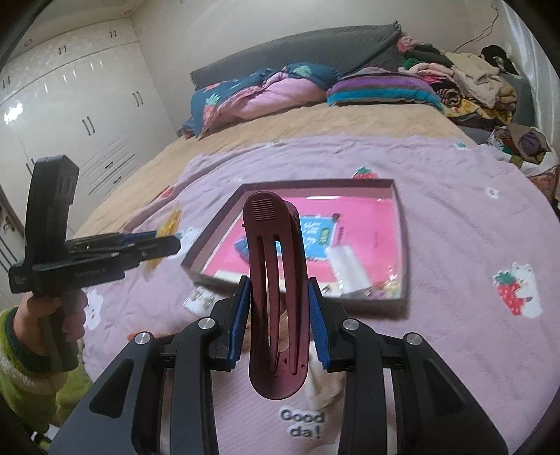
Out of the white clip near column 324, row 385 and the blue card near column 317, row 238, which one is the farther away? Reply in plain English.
In terms of distance to the camera, between the white clip near column 324, row 385 and the blue card near column 317, row 238 the larger belongs to the blue card.
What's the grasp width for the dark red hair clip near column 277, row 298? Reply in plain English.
The width across the dark red hair clip near column 277, row 298 works out to 2.9 centimeters.
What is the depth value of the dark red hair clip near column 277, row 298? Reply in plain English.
Relative to the camera, the dark red hair clip near column 277, row 298 sits at a depth of 10.5 centimeters.
